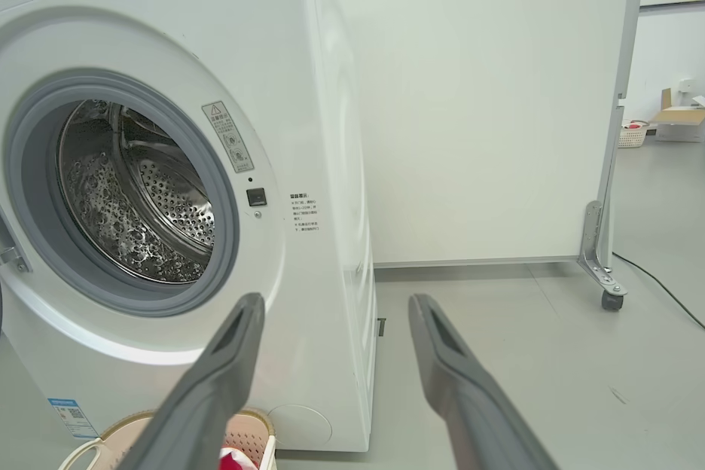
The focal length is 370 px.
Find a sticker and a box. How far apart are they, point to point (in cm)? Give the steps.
Sticker: at (217, 114), depth ≈ 36.8 cm
Box: at (685, 121), depth ≈ 209.1 cm
Difference in the image plane ≈ 237.9 cm
Depth difference = 209.1 − 36.8 = 172.3 cm
Straight-line distance = √(difference in the image plane² + depth difference²) = √(237.9² + 172.3²) = 293.7 cm
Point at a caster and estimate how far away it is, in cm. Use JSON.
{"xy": [611, 302], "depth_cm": 80.0}
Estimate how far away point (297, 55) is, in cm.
32.5
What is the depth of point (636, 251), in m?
1.03
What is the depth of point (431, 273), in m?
1.08
